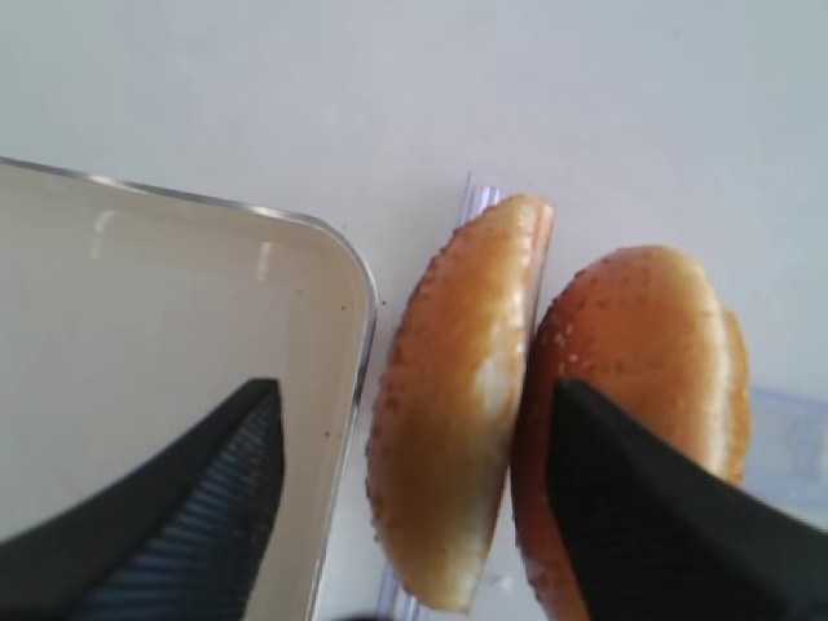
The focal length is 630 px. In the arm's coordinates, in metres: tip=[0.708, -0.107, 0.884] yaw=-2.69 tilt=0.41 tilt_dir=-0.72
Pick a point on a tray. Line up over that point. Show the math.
Tray: pixel (148, 298)
Spot straight below the gripper: (415, 420)
Error right in the picture ≈ -0.108 m
Error up in the picture ≈ 0.021 m
Picture right, in the arm's axes = (cos(yaw), sin(yaw)) = (cos(-2.69), sin(-2.69)) = (-0.900, -0.436)
Picture up, in the arm's axes = (-sin(yaw), cos(yaw)) = (0.436, -0.900)
Move = error right × picture right + error up × picture up = -0.108 × (-0.900, -0.436) + 0.021 × (0.436, -0.900) = (0.106, 0.028) m
Target = tip + move = (0.708, -0.107) + (0.106, 0.028) = (0.814, -0.079) m
Distance to move = √(0.106² + 0.028²) = 0.110 m
Lined up already (within 0.02 m)? 0.110 ≥ 0.02, so no
